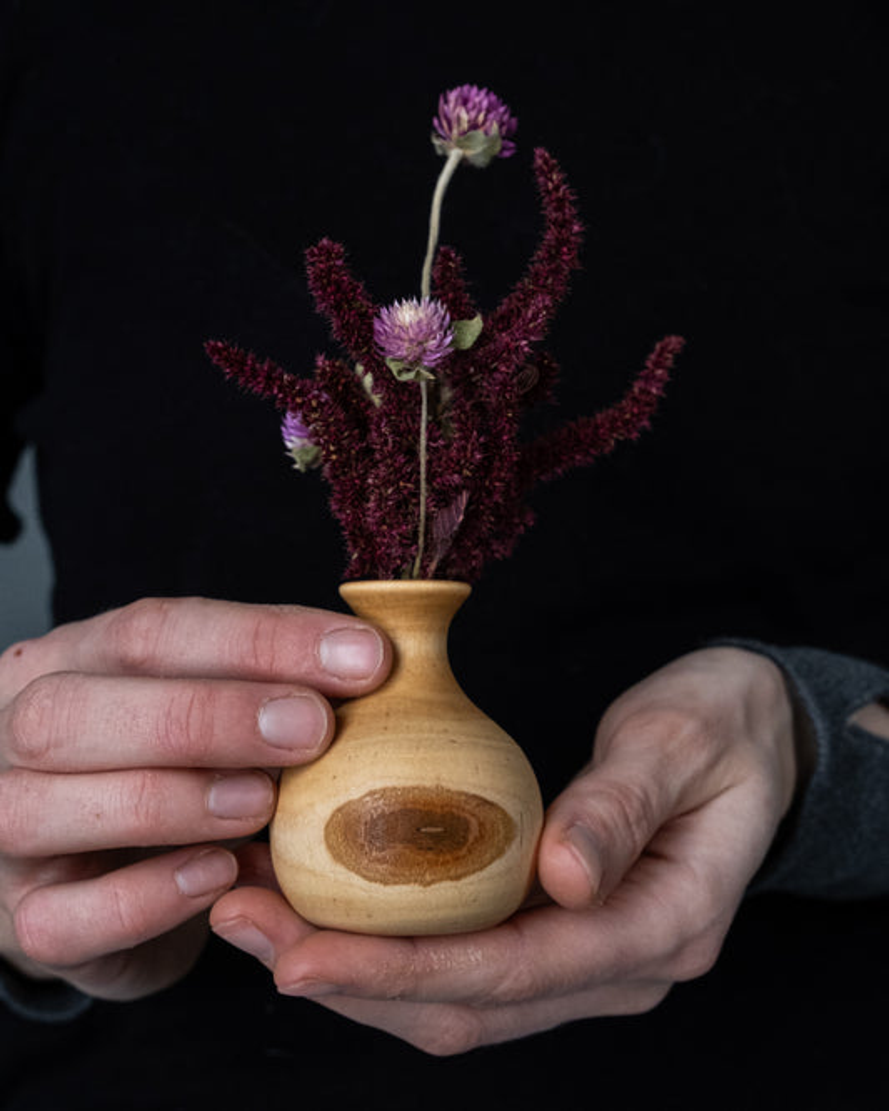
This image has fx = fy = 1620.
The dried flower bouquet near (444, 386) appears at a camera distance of 37.5 cm.
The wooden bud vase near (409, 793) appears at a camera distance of 34.4 cm.
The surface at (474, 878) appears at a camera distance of 34.5 cm.
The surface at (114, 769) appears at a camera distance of 36.3 cm.
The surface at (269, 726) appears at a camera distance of 35.1 cm.
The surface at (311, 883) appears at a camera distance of 34.9 cm.
